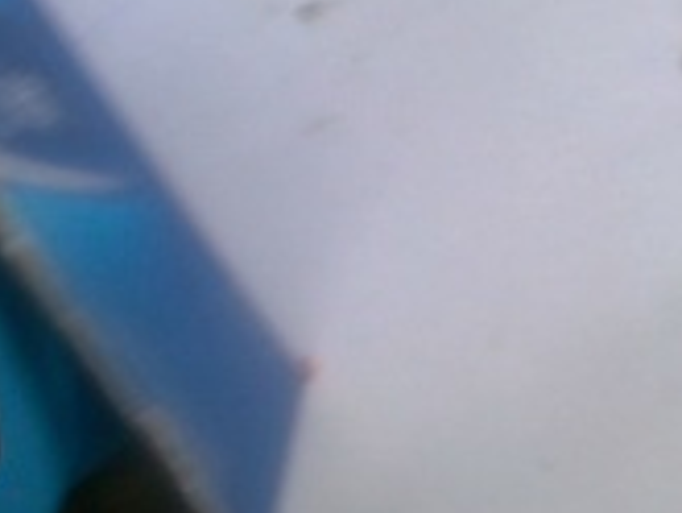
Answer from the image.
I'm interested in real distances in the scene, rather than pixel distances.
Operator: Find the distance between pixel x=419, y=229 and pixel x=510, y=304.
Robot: about 0.046 metres
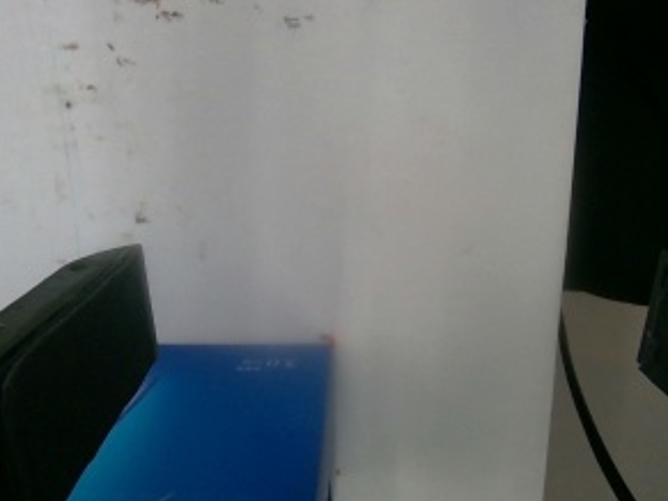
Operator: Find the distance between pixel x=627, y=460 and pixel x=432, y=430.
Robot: about 0.964 metres
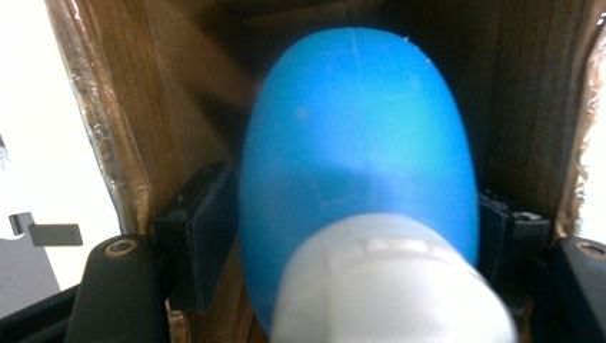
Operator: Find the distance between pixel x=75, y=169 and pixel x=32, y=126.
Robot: about 0.046 metres
